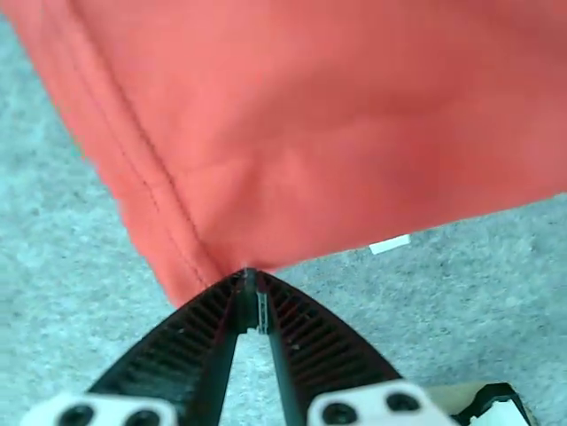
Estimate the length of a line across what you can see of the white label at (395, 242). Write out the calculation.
Physical size ≈ 1.5 cm
Edge pixels: (370, 250), (410, 239)
Size in pixels = sqrt((410 - 370)^2 + (250 - 239)^2) = 41 px
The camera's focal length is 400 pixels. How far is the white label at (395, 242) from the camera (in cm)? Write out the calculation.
Distance from the camera = focal length * physical size / size in pixels = 400 * 1.5 / 41 = 14.6 cm
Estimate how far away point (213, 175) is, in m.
0.13
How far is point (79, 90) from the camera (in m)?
0.11
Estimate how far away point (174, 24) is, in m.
0.11
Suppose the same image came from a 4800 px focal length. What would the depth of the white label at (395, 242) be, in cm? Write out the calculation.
Distance from the camera = focal length * physical size / size in pixels = 4800 * 1.5 / 41 = 175.6 cm
